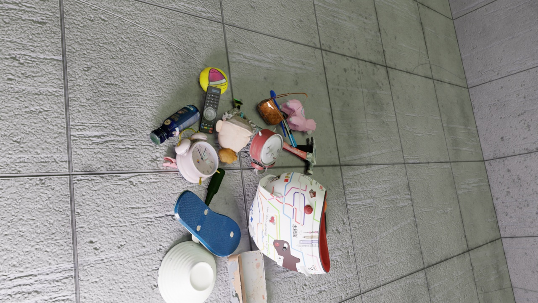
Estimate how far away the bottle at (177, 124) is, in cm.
107.7
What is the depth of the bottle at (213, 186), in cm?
112.8
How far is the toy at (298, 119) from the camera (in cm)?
140.8
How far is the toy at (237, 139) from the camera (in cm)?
118.4
